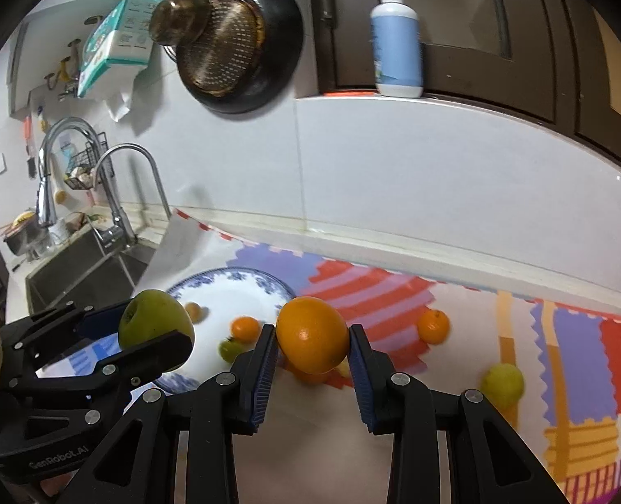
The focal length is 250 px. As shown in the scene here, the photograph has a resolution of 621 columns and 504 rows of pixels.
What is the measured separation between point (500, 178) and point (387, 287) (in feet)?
0.698

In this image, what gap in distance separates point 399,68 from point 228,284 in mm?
373

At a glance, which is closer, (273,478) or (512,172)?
(273,478)

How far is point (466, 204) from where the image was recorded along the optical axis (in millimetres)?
272

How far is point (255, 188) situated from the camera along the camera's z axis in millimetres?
404

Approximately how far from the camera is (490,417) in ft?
0.163

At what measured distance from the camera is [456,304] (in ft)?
0.963

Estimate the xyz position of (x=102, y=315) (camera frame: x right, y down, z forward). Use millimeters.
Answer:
(-134, 39, 118)

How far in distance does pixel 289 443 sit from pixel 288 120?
1.238 ft

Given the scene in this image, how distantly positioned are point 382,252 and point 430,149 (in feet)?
0.519

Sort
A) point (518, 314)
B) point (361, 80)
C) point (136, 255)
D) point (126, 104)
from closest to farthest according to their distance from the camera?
1. point (518, 314)
2. point (361, 80)
3. point (126, 104)
4. point (136, 255)

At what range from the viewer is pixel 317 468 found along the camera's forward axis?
15.5 centimetres

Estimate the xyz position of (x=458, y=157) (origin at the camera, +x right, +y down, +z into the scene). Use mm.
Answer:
(174, -114, 248)

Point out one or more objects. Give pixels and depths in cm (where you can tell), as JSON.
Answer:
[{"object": "pan", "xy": [243, 47]}, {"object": "green apple", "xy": [155, 324], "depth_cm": 11.6}, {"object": "plate", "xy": [243, 281], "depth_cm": 36.3}, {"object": "yellow-green fruit", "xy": [502, 385], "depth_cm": 15.7}, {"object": "small green fruit", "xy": [229, 349], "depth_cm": 24.3}, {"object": "sink", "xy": [83, 268]}]

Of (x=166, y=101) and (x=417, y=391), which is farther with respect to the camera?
(x=166, y=101)

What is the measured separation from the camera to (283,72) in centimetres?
26.1

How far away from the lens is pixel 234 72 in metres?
0.257

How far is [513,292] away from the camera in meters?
0.276
